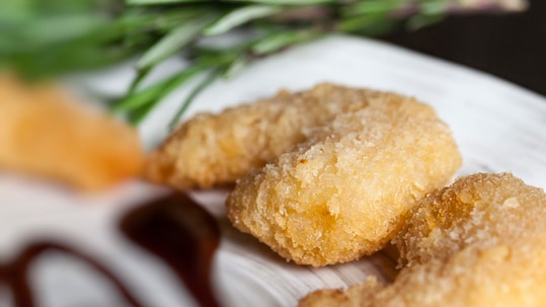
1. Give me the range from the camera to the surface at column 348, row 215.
21.4 centimeters
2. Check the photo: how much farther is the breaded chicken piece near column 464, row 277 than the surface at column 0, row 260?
4.4 centimeters
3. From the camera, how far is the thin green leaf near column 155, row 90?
24.1 centimeters
